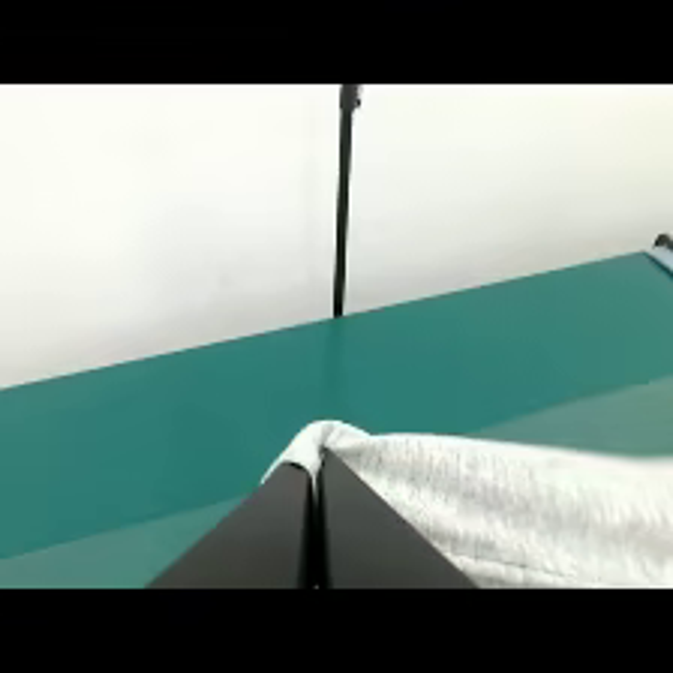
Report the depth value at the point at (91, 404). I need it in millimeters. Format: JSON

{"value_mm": 1016}

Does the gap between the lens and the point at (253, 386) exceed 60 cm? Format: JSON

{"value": true}

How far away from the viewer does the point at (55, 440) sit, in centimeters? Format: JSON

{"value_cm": 96}

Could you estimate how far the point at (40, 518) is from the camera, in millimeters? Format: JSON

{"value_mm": 859}

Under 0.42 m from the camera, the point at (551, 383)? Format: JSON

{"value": false}

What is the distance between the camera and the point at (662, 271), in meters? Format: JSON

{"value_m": 1.29}

